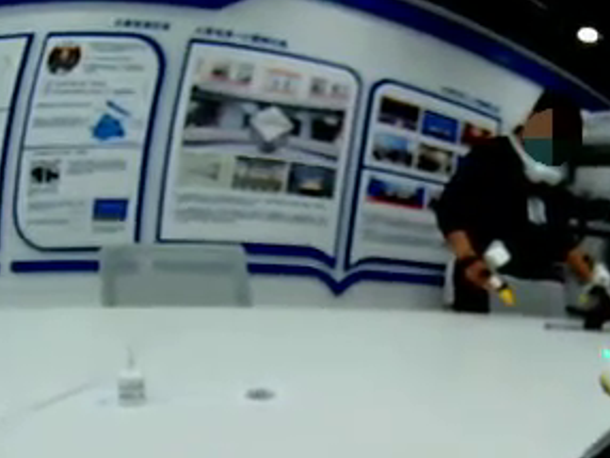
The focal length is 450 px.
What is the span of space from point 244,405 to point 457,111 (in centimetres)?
254.6

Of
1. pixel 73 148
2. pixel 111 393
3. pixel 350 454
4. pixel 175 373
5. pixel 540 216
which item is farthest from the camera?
pixel 73 148

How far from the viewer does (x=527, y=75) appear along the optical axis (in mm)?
2858

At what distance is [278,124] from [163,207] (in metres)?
0.702

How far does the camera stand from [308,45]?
2.341 meters

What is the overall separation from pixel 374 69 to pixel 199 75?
0.958 metres

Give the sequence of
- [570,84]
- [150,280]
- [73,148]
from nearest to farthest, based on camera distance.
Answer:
[150,280] < [73,148] < [570,84]

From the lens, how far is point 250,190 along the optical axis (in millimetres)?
2296

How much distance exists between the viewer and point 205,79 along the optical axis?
2.181 meters

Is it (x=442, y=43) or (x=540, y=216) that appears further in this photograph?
(x=442, y=43)

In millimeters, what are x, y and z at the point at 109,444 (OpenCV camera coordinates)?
(-212, 201, 398)

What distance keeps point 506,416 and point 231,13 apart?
7.510ft

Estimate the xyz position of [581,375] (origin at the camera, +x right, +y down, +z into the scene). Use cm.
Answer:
(55.4, 27.8, 75.1)

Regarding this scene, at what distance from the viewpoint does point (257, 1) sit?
223.3 centimetres

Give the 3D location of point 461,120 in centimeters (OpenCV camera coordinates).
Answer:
(93.1, -71.9, 267.5)

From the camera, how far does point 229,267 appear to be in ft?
4.177

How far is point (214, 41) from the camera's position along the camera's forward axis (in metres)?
2.178

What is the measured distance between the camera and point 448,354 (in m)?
0.847

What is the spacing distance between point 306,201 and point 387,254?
1.885 feet

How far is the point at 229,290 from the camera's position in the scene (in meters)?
1.258

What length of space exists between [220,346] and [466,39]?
2.656 metres

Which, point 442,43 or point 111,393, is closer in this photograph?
point 111,393

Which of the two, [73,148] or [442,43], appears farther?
[442,43]
